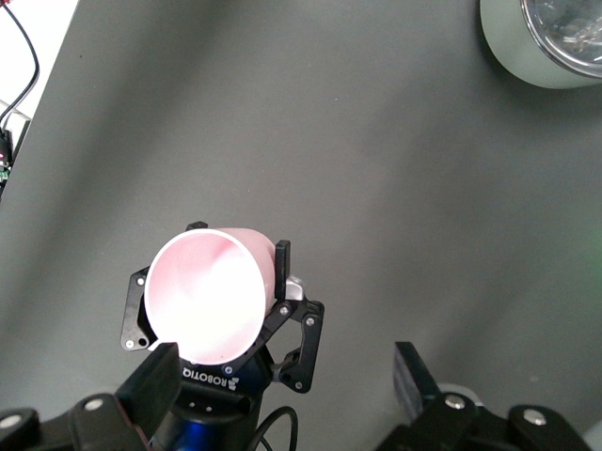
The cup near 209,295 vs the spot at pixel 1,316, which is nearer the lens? cup near 209,295
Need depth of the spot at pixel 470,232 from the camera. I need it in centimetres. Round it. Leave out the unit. 61
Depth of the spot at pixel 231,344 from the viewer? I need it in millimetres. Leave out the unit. 222
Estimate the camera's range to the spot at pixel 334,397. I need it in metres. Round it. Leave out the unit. 0.73
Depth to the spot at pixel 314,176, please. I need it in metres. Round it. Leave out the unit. 0.60
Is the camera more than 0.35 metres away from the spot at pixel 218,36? yes
